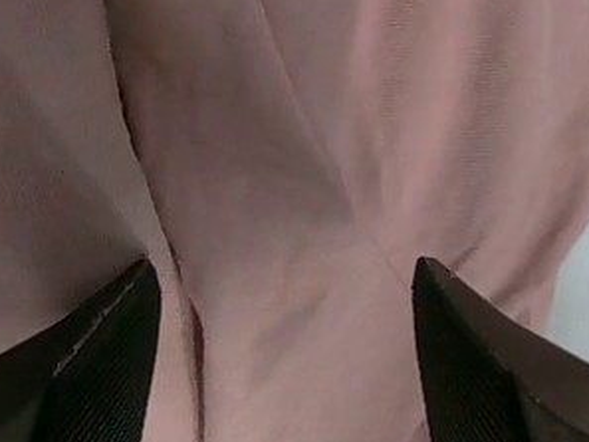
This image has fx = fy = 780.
In this picture, how far from the camera is pixel (389, 171) (mm)? A rough figure will do.
=> Pixel (389, 171) sits about 160 mm away.
Checking: how far is pixel (369, 201) from pixel (191, 155) (mm)? A rough figure will do.
=> It comes to 40 mm.
Estimate the distance from the camera to pixel (242, 236). Use mm. A rough figure will do.
=> Its depth is about 149 mm.
